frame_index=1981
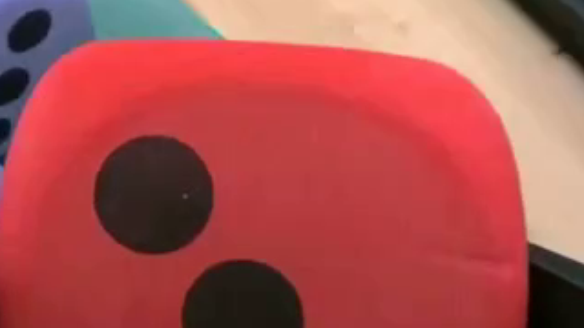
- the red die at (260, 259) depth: 81 millimetres
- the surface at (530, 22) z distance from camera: 262 millimetres
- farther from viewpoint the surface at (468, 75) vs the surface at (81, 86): the surface at (468, 75)
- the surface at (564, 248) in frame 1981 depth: 231 millimetres
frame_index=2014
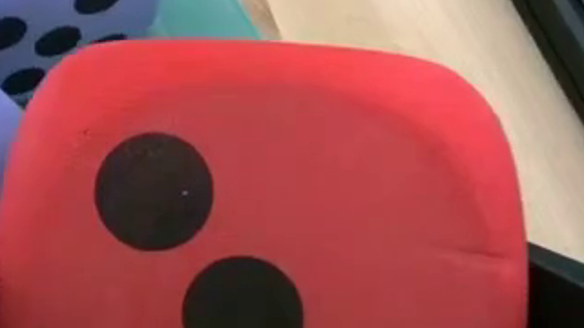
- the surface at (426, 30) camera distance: 278 millimetres
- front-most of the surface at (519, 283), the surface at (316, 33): the surface at (519, 283)
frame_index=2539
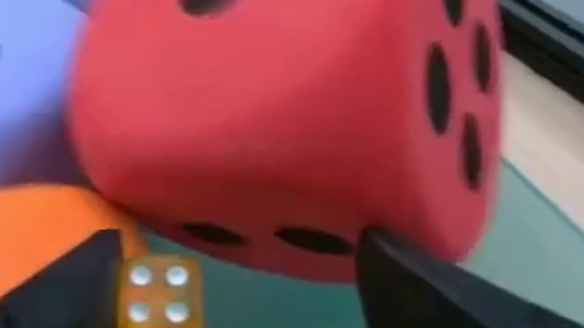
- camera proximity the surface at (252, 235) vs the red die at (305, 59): the red die at (305, 59)
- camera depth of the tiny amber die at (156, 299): 95 millimetres
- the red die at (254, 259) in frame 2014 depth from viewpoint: 82 millimetres
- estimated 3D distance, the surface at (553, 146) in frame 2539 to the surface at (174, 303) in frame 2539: 221 millimetres
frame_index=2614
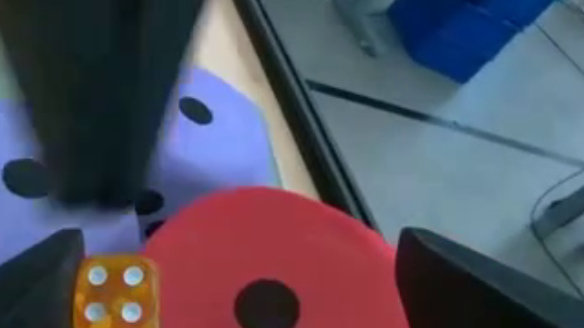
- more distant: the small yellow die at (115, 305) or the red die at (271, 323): the red die
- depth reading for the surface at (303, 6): 2987 millimetres
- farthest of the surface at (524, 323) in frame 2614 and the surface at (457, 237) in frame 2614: the surface at (457, 237) in frame 2614
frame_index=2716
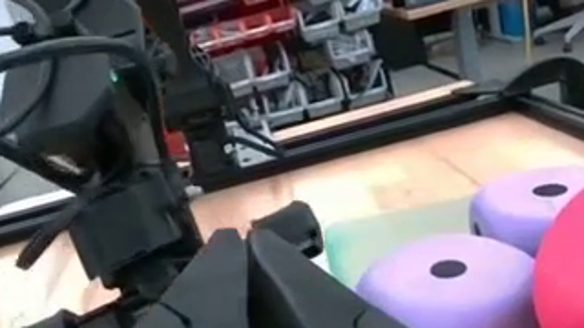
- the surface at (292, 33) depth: 2272 millimetres
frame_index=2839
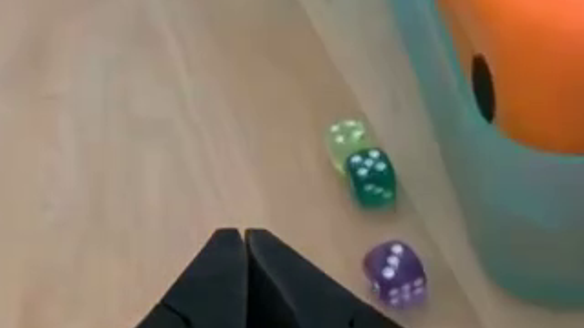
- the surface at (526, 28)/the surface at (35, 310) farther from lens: the surface at (35, 310)
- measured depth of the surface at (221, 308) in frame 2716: 73 millimetres
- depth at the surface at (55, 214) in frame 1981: 78 millimetres
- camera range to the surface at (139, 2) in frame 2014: 184 millimetres
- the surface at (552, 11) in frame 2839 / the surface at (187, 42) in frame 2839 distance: 196 millimetres
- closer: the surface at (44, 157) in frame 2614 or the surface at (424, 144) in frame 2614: the surface at (44, 157) in frame 2614
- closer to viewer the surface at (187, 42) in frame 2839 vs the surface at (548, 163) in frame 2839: the surface at (548, 163) in frame 2839
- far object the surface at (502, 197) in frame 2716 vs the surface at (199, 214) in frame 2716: the surface at (199, 214) in frame 2716
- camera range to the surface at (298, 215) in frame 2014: 83 millimetres
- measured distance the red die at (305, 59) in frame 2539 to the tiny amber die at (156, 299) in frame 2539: 48 millimetres
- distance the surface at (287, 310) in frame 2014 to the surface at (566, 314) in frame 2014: 38 millimetres
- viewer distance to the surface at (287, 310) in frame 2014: 83 millimetres
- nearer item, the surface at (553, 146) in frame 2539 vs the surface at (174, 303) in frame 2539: the surface at (174, 303) in frame 2539
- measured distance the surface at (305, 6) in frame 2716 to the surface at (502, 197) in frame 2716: 1943 millimetres
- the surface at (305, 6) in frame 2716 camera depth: 2222 millimetres
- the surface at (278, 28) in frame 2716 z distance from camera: 2248 millimetres
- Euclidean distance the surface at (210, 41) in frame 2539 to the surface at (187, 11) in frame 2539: 11 millimetres
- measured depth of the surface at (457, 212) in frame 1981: 85 millimetres
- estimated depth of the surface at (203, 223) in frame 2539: 129 millimetres
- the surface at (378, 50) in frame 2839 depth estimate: 272 millimetres
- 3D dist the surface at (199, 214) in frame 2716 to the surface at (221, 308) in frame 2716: 601 millimetres
